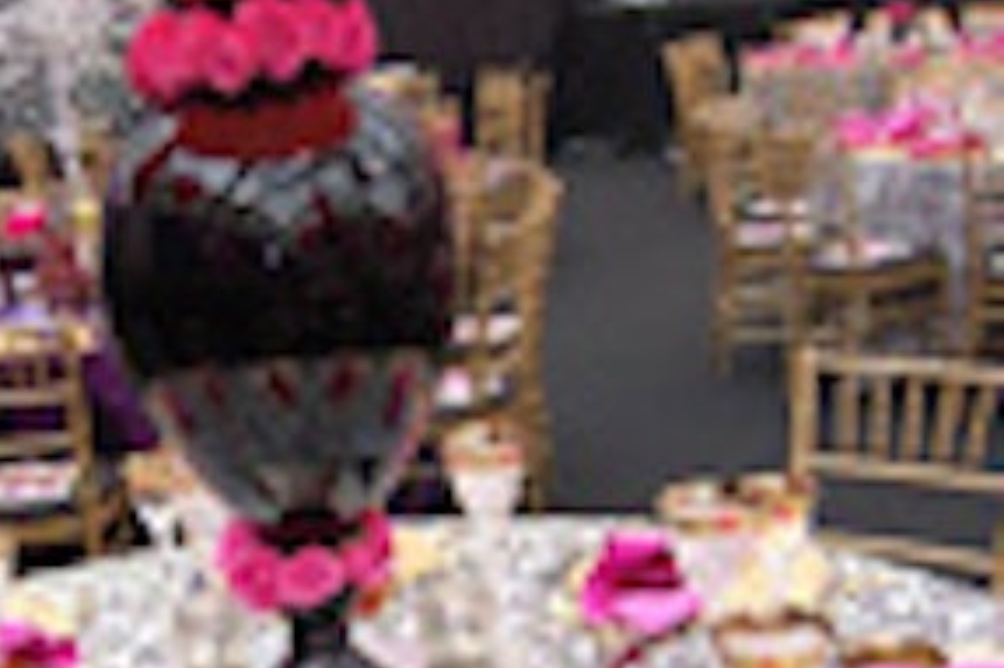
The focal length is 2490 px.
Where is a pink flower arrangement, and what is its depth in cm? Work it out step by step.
Location: (250, 47)
Opposite edges: (131, 64), (376, 29)
Apparent size = sqrt((376 - 131)^2 + (64 - 29)^2) = 247 px
True size ≈ 19.3 cm
Distance from the camera = focal length * true size / apparent size = 2490 * 19.3 / 247 = 194.6 cm
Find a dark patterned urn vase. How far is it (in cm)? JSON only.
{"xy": [288, 358], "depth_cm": 199.5}
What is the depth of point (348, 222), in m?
1.954
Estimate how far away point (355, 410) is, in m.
2.041
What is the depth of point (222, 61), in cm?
193.2
